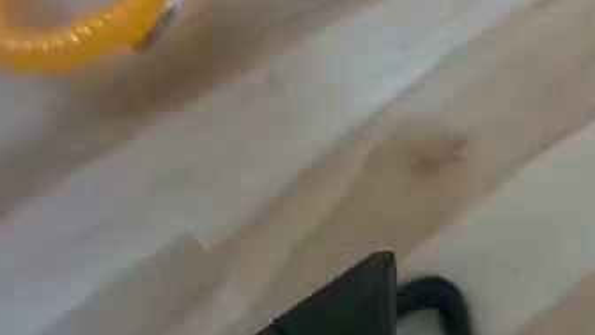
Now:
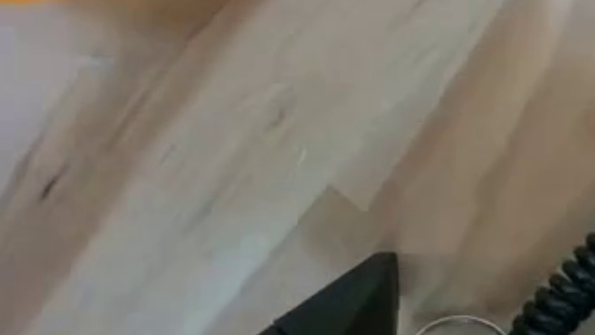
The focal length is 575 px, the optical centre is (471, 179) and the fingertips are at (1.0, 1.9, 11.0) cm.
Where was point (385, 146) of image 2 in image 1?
[234, 213]
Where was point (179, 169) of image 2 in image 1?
[76, 200]
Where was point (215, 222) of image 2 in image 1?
[90, 243]
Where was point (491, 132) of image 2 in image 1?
[308, 218]
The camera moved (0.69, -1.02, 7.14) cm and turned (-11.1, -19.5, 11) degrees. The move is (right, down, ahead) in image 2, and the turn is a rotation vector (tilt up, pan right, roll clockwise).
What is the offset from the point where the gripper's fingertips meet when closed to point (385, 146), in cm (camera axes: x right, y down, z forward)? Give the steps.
Same point in image 1: (234, 213)
Lens distortion: small
With the camera's turn undone = (234, 213) rotated by (11.1, 19.5, -11) degrees = (441, 126)
Disparity in x = 441 − 385 = 56 px
Pixels from centre = 441 − 471 = -30 px
Depth = (focal length × move right − pixels from centre × move ahead) ÷ disparity = (575 × 0.69 − (-30) × 7.14) ÷ 56 = (396.75 − (-214.2)) ÷ 56 = 610.95 ÷ 56 = 10.9 cm
Right of the camera = (x − centre x) × depth ÷ focal length = (385 − 471) × 10.9 ÷ 575 = -1.6 cm
Down from the camera = (y − centre y) × depth ÷ focal length = (146 − 179) × 10.9 ÷ 575 = -0.6 cm
Offset = (right, down, depth) − fingertips = (-1.6, -0.6, 10.9) − (1.0, 1.9, 11.0) = (-2.6, -2.5, -0.1) cm
Would the fingertips close on that exact spot? no
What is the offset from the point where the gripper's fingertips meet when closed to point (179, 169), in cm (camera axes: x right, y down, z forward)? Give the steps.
Same point in image 1: (76, 200)
Lens distortion: small
With the camera's turn undone = (76, 200) rotated by (11.1, 19.5, -11) degrees = (316, 140)
Disparity in x = 316 − 179 = 137 px
Pixels from centre = 316 − 471 = -155 px
Depth = (focal length × move right − pixels from centre × move ahead) ÷ disparity = (575 × 0.69 − (-155) × 7.14) ÷ 137 = (396.75 − (-1106.7)) ÷ 137 = 1503.45 ÷ 137 = 11.0 cm
Right of the camera = (x − centre x) × depth ÷ focal length = (179 − 471) × 11.0 ÷ 575 = -5.6 cm
Down from the camera = (y − centre y) × depth ÷ focal length = (169 − 179) × 11.0 ÷ 575 = -0.2 cm
Offset = (right, down, depth) − fingertips = (-5.6, -0.2, 11.0) − (1.0, 1.9, 11.0) = (-6.6, -2.1, 0.0) cm
Would the fingertips close on that exact spot? no
